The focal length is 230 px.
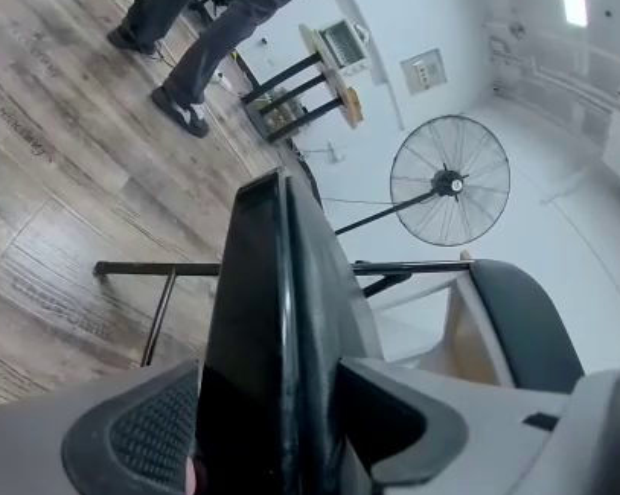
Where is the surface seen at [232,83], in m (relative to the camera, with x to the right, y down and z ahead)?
(-0.632, -1.462, 1.702)

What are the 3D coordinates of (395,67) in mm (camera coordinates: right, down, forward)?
(1123, -2204, 2423)

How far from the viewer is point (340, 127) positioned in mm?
2940

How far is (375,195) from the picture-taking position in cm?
311.0

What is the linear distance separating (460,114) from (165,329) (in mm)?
4115

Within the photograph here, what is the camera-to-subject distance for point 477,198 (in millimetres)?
1338

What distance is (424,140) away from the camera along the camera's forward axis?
1258mm

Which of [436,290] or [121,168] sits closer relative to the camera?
[121,168]

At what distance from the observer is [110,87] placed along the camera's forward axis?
0.466 m

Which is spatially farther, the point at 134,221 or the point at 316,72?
the point at 316,72

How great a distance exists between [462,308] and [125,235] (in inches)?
42.03

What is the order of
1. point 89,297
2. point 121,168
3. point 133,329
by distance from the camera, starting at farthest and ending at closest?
point 121,168 → point 133,329 → point 89,297

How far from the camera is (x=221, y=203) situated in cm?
86.8

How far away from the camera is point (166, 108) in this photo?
2.282ft

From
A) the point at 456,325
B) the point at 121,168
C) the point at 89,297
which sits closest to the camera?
the point at 89,297

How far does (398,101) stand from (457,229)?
223.4 centimetres

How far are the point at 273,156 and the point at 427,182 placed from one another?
4.140ft

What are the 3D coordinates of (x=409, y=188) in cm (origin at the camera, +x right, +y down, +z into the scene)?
(62.0, -36.7, 139.3)

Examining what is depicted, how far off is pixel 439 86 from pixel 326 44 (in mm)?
2070

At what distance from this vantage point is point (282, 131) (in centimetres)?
198.3

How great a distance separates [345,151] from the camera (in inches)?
125.54

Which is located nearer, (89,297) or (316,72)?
(89,297)

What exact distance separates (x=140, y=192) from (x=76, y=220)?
20.6cm
